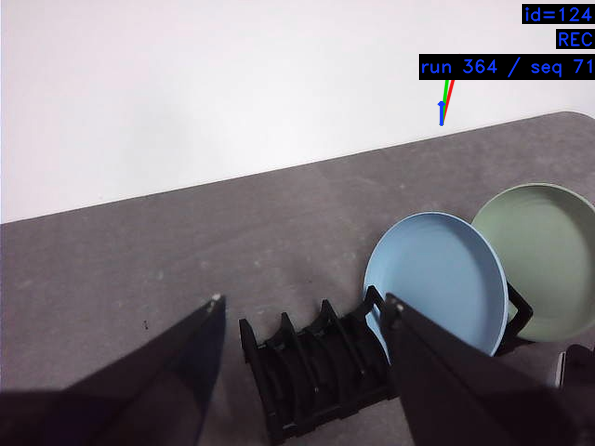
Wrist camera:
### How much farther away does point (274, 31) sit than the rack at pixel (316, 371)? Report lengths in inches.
6.8 inches

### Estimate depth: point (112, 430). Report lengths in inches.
2.7 inches

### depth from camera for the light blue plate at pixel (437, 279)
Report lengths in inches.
20.4 inches

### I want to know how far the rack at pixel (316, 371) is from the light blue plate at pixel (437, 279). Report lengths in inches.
7.3 inches

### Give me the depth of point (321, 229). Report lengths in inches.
29.0 inches

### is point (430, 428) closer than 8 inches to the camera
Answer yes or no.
yes

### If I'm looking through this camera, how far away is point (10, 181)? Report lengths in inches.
26.8 inches

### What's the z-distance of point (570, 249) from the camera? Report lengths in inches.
20.9 inches

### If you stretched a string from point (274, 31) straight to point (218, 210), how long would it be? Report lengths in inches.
12.5 inches

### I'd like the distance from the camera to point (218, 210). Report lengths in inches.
30.1 inches

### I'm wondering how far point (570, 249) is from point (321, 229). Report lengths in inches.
14.4 inches

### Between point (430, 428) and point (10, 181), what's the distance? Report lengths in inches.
30.6 inches

